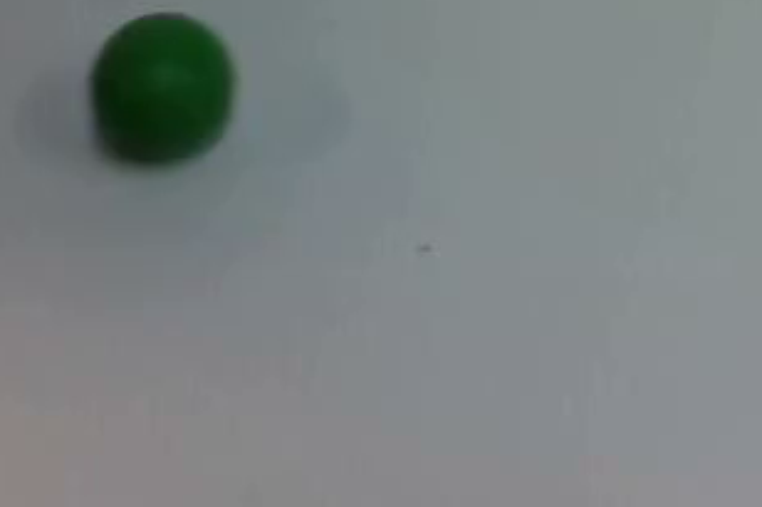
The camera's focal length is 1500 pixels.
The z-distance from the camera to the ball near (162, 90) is 44.9 cm.
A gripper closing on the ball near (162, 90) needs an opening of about 4.2 cm.
